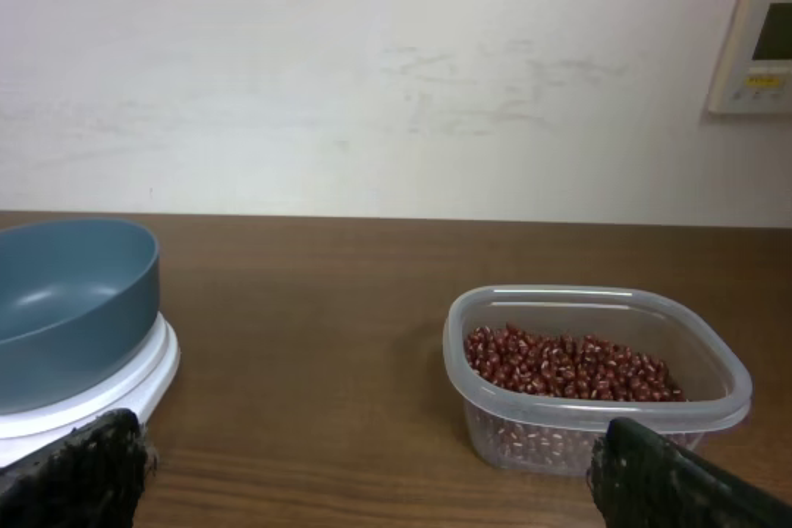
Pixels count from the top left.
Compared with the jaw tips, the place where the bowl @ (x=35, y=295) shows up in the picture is higher.
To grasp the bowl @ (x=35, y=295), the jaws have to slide left.
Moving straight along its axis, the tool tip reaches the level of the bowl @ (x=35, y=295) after 25 centimetres.
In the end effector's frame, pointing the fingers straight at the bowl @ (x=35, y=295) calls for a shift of 27 centimetres left and 11 centimetres down.
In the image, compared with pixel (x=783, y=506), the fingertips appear higher.
